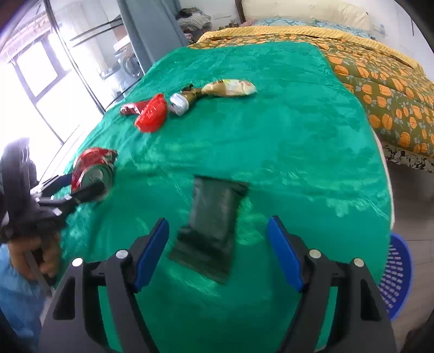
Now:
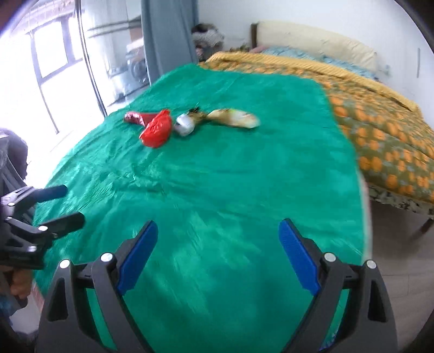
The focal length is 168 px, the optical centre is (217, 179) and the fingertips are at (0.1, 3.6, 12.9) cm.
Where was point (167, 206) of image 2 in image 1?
[169, 187]
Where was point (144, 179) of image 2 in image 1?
[144, 164]
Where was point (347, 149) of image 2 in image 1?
[355, 104]
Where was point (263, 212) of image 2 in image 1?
[271, 178]
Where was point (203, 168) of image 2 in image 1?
[203, 142]
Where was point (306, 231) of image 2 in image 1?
[322, 193]
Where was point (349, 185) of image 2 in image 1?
[364, 141]
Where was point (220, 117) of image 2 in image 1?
[215, 90]
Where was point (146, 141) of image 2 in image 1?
[143, 127]
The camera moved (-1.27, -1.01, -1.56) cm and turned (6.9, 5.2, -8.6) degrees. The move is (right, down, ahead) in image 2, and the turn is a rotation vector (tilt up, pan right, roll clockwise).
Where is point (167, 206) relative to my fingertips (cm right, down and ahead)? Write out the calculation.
Same point in image 1: (169, 187)
Lens distortion: small
Without the rotation = (169, 187) rotated by (-6.9, -5.2, 8.6) degrees = (149, 199)
Disparity in x = 149 - 167 = -18 px
Pixels from centre = 149 - 217 = -68 px
Depth = (focal length × move right - pixels from centre × move ahead) / disparity = (168 × (-1.27) - (-68) × (-1.56)) / (-18) = (-213.36 - 106.08) / (-18) = -319.44 / (-18) = 17.7 cm
Right of the camera ≈ -5.5 cm
Down from the camera ≈ 2.9 cm
Offset = (right, down, depth) - fingertips = (-5.5, 2.9, 17.7) - (0.1, 3.6, 12.9) = (-5.6, -0.7, 4.8) cm
Would the fingertips close on that exact spot? no
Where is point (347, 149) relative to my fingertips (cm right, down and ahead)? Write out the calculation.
Same point in image 1: (355, 104)
Lens distortion: too large to triangulate
Depth ≈ 22.2 cm
Right of the camera ≈ 22.4 cm
Down from the camera ≈ -5.2 cm
Offset = (right, down, depth) - fingertips = (22.4, -5.2, 22.2) - (0.1, 3.6, 12.9) = (22.3, -8.8, 9.3) cm
Would the fingertips close on that exact spot? no
